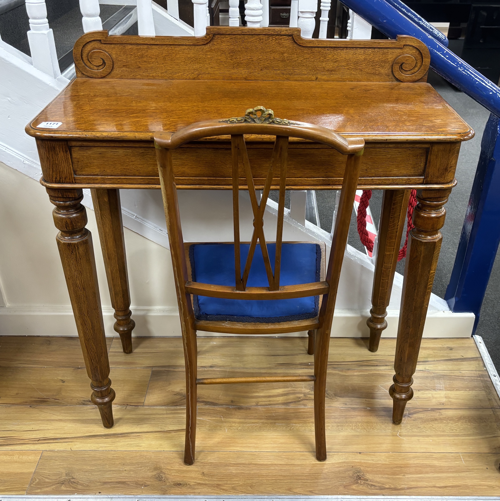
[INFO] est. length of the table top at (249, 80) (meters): 1.00
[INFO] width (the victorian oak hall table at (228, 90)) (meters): 1.06
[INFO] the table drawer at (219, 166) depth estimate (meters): 1.82
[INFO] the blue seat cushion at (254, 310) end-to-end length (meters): 0.32
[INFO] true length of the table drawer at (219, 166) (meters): 0.82
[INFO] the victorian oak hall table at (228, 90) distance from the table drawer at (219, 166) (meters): 0.31
